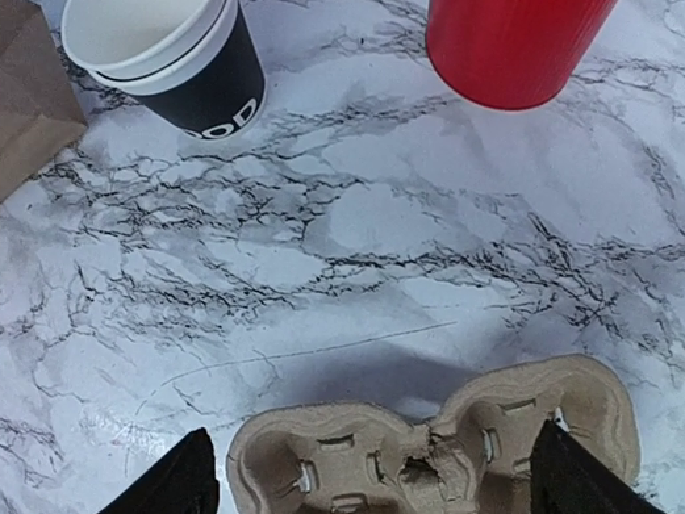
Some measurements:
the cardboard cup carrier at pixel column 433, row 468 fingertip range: 12.9 cm
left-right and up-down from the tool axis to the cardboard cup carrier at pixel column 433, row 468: right 3.1 cm, then down 10.7 cm
